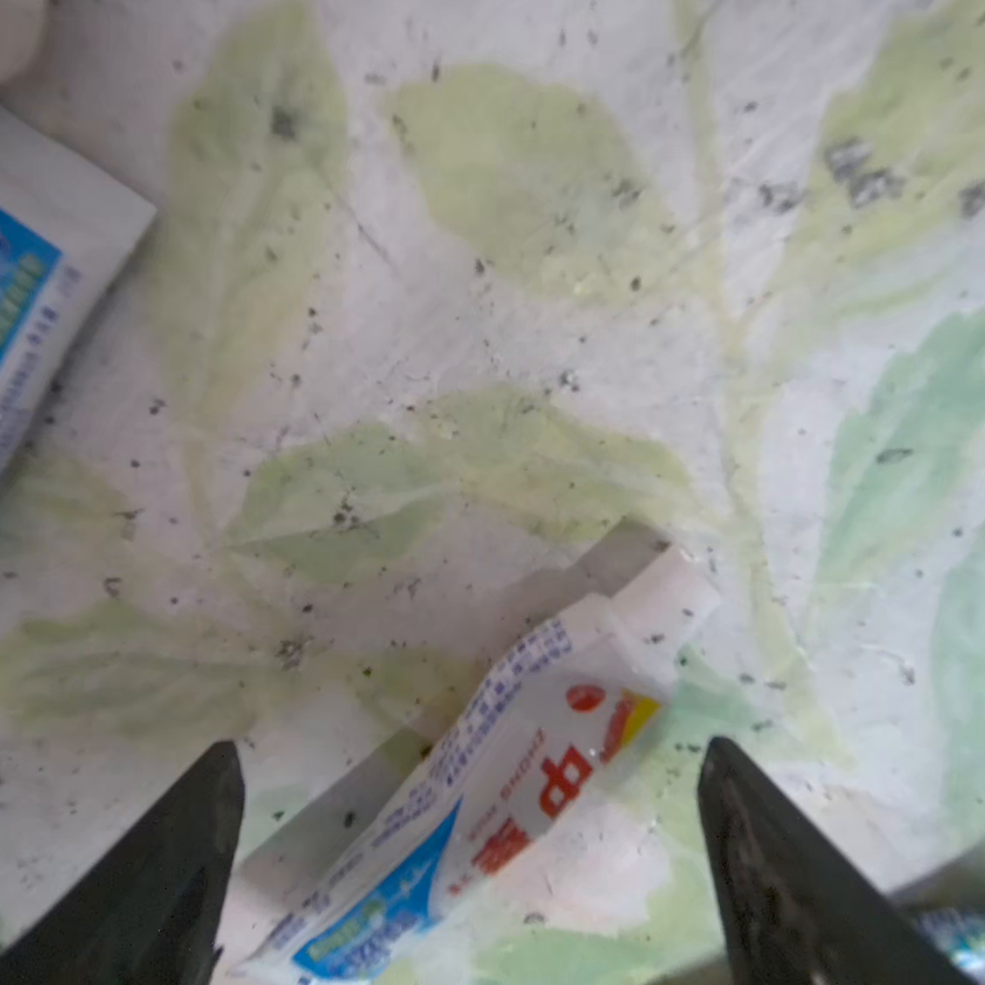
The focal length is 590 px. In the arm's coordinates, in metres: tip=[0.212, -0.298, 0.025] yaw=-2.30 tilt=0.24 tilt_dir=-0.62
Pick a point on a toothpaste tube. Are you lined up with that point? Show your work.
Toothpaste tube: pixel (530, 755)
Going straight down, the gripper lands at: (479, 769)
Gap right in the image ≈ 0.008 m
Gap up in the image ≈ 0.003 m
Image right, in the arm's axes = (cos(yaw), sin(yaw)) = (cos(-2.30), sin(-2.30)) = (-0.666, -0.746)
Image up, in the arm's axes = (-sin(yaw), cos(yaw)) = (0.746, -0.666)
Move = gap right × image right + gap up × image up = 0.008 × (-0.666, -0.746) + 0.003 × (0.746, -0.666) = (-0.003, -0.008) m
Target = tip + move = (0.212, -0.298) + (-0.003, -0.008) = (0.209, -0.306) m
Distance to move = √((-0.003)² + (-0.008)²) = 0.009 m
Lined up (within 0.02 m)? 0.009 < 0.02, so yes
